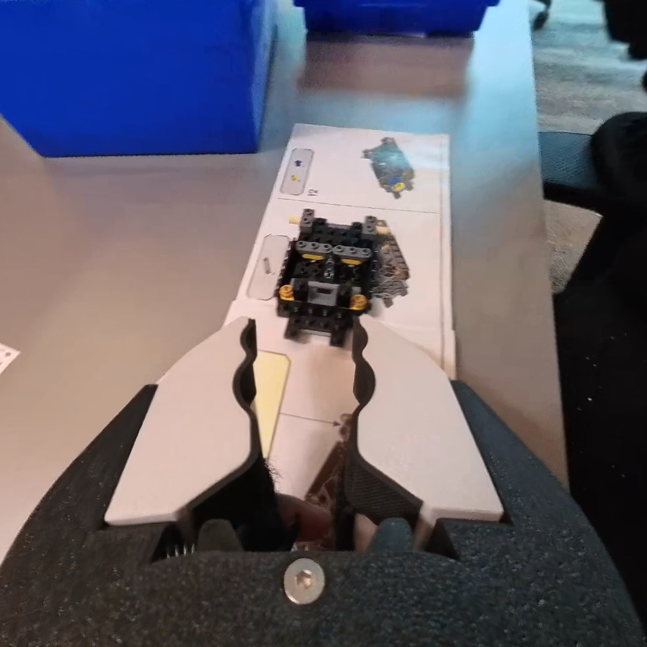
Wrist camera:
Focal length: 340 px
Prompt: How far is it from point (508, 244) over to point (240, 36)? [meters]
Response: Approximately 0.211 meters

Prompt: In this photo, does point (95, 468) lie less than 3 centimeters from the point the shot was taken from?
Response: Nope

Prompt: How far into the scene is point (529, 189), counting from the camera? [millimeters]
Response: Approximately 264 millimeters

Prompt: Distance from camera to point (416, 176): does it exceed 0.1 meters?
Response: Yep

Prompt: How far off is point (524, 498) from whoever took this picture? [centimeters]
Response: Approximately 6.4 centimeters

